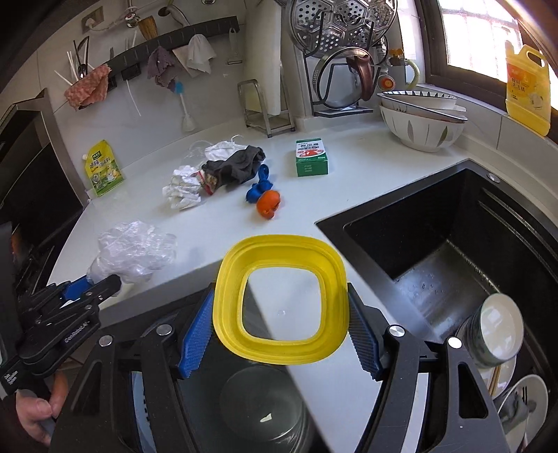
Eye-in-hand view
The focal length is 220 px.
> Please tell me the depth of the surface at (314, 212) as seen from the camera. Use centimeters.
26.5 cm.
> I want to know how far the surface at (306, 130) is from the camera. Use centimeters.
50.9 cm.
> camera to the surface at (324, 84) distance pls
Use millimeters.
400 mm.
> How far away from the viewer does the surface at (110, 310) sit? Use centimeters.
20.9 cm.
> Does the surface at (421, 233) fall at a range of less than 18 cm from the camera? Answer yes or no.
No.
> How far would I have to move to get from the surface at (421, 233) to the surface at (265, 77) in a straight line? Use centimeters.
48.2 cm.
